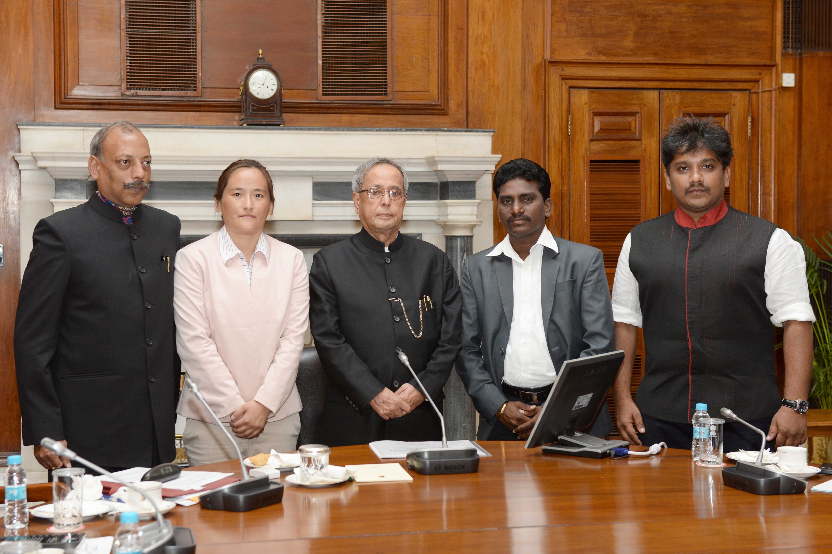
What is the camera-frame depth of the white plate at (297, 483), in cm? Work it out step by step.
Edge pixels: (286, 476), (352, 479)
True size parallel to the image plane: about 16.9 cm
Apparent size = sqrt((352 - 286)^2 + (479 - 476)^2) = 66 px
Focal length: about 750 px
Distance from the camera = focal length * true size / apparent size = 750 * 16.9 / 66 = 192.0 cm
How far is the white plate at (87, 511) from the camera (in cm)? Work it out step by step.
Edge pixels: (29, 512), (113, 509)
True size parallel to the image plane: about 18.6 cm
Apparent size = sqrt((113 - 29)^2 + (512 - 509)^2) = 84 px
Distance from the camera = focal length * true size / apparent size = 750 * 18.6 / 84 = 166.1 cm
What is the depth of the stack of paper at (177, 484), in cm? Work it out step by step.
Edge pixels: (98, 476), (217, 480)
True size parallel to the image plane: about 29.9 cm
Apparent size = sqrt((217 - 98)^2 + (480 - 476)^2) = 119 px
Distance from the camera = focal length * true size / apparent size = 750 * 29.9 / 119 = 188.4 cm
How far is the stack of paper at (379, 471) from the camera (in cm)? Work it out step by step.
Edge pixels: (345, 466), (412, 479)
True size parallel to the image plane: about 18.0 cm
Apparent size = sqrt((412 - 345)^2 + (479 - 466)^2) = 68 px
Distance from the camera = focal length * true size / apparent size = 750 * 18.0 / 68 = 198.5 cm
